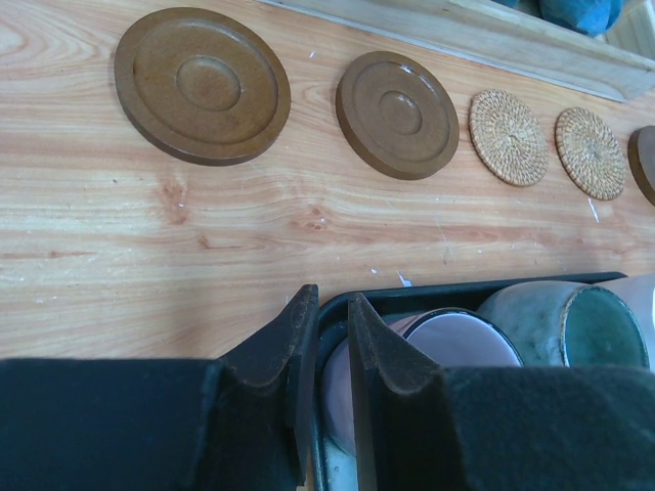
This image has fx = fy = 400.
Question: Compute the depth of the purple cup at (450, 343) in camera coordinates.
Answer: About 21.7 cm from the camera.

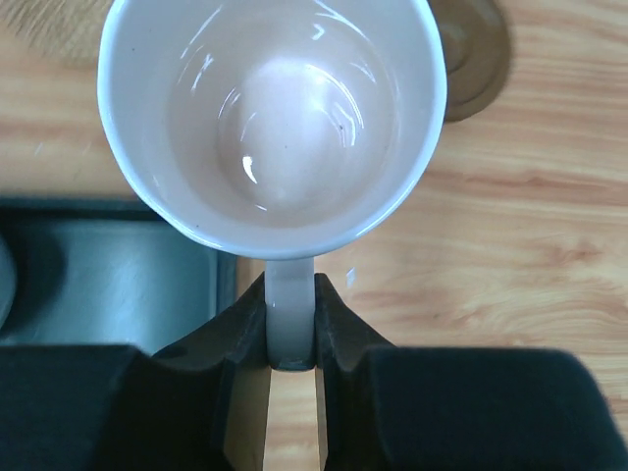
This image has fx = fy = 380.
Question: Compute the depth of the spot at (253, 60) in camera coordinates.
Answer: About 13.5 cm from the camera.

